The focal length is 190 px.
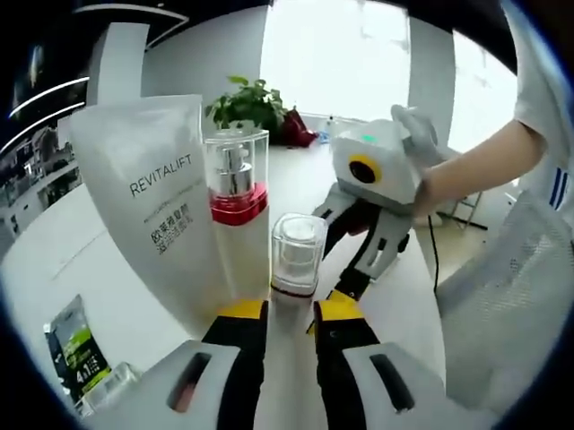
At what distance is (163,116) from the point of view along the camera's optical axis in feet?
0.163

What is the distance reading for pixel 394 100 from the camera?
1.694 m

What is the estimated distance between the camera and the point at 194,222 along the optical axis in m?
0.075

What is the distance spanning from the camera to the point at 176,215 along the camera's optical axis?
0.063 metres

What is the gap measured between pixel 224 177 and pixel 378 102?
236.7 cm

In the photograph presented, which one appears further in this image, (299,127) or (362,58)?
(362,58)

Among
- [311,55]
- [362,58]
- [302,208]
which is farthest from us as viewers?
[311,55]

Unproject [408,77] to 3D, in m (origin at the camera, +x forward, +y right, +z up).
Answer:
(1.471, 1.388, 1.625)

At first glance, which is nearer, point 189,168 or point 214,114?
point 189,168

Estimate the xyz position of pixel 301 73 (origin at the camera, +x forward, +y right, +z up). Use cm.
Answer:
(180.8, 12.9, 168.1)

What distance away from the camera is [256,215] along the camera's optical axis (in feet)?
0.368

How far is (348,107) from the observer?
1907 millimetres

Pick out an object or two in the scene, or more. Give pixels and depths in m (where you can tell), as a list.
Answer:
- clear cap (296,255)
- mesh chair (511,296)
- white REVITALIFT tube (161,206): 0.055 m
- white table (81,260)
- potted plant (247,103): 0.686 m
- red collar (238,210): 0.103 m

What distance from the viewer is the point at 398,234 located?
14.1 centimetres

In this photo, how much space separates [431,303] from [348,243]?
0.161 meters

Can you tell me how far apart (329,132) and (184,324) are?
1.311 m

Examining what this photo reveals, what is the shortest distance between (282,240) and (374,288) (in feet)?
0.568

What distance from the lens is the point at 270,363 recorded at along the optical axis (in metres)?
0.130
